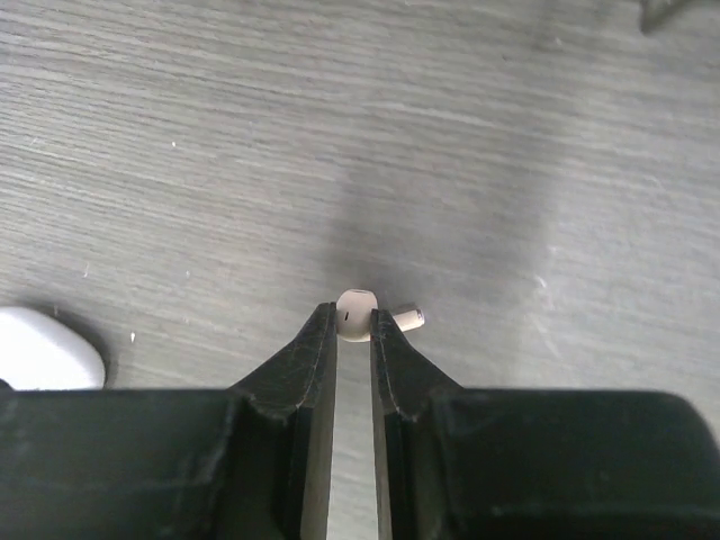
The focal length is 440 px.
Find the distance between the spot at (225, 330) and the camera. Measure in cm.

17.1 centimetres

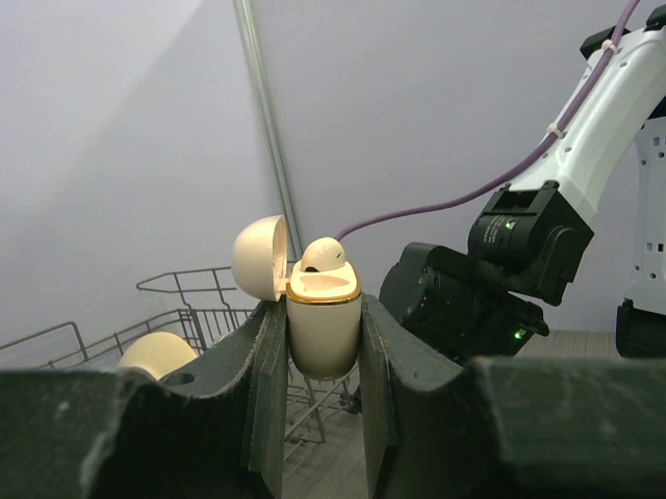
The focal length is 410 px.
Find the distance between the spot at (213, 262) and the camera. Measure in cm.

90.0 centimetres

